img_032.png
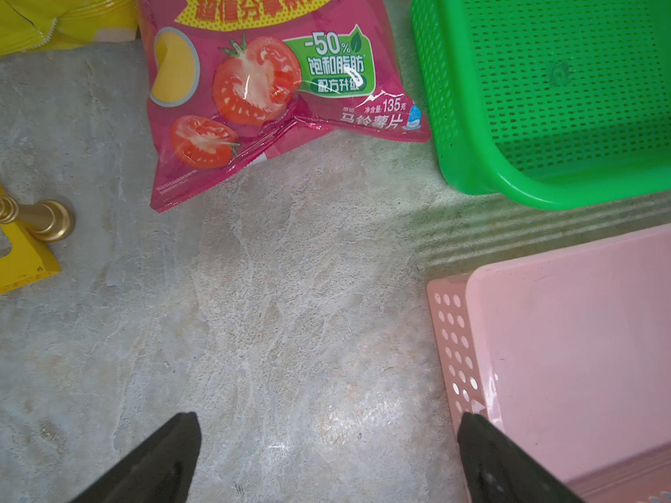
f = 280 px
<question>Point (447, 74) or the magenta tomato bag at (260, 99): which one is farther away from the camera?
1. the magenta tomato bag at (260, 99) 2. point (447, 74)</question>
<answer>2</answer>
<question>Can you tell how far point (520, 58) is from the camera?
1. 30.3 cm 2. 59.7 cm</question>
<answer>1</answer>
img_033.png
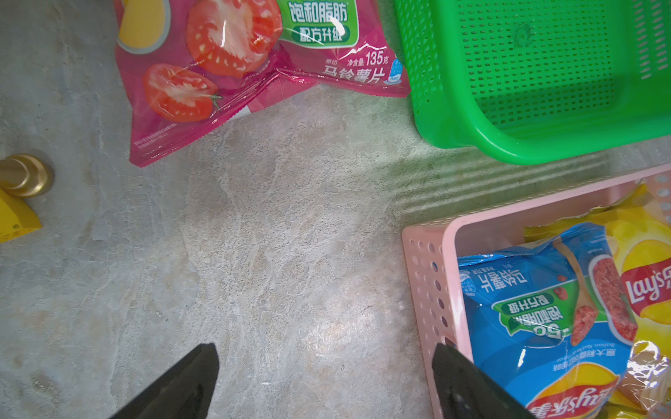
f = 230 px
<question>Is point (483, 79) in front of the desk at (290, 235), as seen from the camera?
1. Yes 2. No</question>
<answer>2</answer>
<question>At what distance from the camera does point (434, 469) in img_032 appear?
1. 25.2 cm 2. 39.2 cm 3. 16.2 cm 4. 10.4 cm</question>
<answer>1</answer>
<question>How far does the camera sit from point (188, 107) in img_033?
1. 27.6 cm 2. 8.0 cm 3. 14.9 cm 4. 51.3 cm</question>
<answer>3</answer>
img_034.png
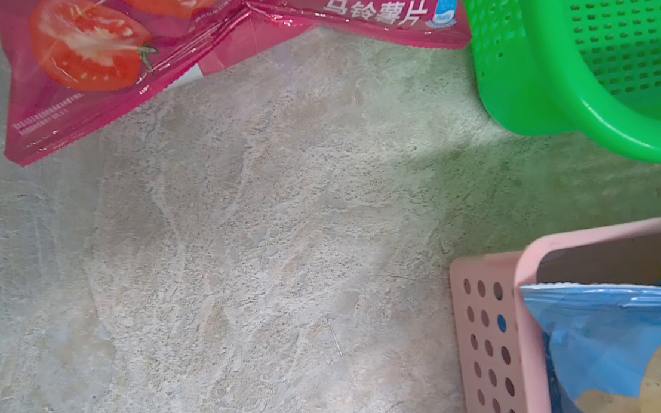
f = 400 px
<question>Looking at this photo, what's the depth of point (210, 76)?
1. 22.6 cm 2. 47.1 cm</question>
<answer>1</answer>
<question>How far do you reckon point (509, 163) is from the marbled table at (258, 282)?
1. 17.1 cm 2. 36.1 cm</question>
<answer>1</answer>
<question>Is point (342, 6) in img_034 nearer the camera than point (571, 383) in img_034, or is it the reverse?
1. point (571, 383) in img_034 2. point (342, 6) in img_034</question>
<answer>1</answer>
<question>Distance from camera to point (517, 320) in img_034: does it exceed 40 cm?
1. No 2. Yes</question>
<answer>1</answer>
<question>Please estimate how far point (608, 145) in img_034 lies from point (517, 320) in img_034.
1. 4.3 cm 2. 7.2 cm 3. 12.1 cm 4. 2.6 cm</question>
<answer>2</answer>
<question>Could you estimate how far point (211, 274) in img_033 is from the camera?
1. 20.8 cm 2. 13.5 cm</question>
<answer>1</answer>
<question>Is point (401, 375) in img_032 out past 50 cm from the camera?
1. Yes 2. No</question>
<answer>2</answer>
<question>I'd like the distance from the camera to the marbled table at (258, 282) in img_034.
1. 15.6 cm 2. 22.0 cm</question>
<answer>2</answer>
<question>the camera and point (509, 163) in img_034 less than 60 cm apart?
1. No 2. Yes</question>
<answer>2</answer>
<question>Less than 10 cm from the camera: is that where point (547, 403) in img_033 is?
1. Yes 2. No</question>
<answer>2</answer>
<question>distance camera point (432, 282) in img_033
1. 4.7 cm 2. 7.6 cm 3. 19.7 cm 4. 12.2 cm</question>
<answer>3</answer>
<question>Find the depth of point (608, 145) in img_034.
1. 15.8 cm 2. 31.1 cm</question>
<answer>1</answer>
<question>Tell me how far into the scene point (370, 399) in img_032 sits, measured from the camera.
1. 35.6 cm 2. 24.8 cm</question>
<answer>2</answer>
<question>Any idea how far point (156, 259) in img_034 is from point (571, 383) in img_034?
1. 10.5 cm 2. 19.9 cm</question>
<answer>2</answer>
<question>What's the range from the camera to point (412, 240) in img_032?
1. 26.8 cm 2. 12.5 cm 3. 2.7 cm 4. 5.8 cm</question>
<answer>1</answer>
